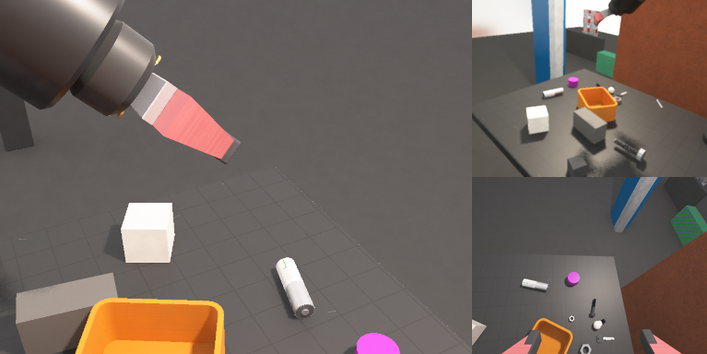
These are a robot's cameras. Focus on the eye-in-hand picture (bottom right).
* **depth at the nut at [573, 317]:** 35.6 centimeters.
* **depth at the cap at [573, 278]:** 39.0 centimeters.
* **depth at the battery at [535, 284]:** 36.0 centimeters.
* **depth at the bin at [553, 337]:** 32.7 centimeters.
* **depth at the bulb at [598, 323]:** 35.0 centimeters.
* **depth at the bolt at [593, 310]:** 37.3 centimeters.
